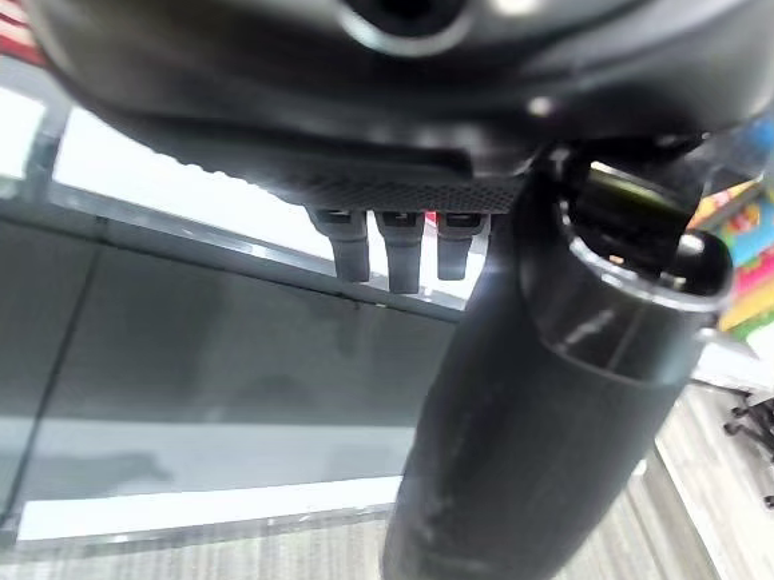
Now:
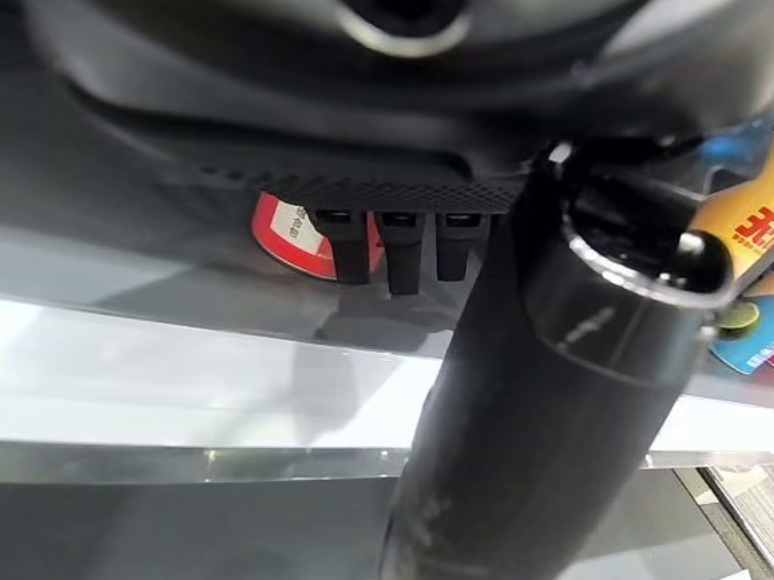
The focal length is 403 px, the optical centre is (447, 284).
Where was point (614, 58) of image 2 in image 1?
on the gripper
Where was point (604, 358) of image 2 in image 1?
on the gripper
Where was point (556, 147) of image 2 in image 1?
on the gripper
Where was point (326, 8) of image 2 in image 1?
on the gripper
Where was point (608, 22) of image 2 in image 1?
on the gripper
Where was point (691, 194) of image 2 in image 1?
on the gripper
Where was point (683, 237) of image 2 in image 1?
on the gripper
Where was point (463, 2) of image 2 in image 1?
on the gripper
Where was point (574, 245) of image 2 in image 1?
on the gripper
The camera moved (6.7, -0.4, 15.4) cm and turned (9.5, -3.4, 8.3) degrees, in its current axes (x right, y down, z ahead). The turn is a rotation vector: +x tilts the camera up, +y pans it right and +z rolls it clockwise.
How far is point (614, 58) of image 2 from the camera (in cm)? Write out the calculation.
Match in image 1: it moves with the camera, so can't triangulate
Depth ≈ 4.4 cm
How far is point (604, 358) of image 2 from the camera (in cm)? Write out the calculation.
Match in image 1: it moves with the camera, so can't triangulate
Depth ≈ 5.0 cm
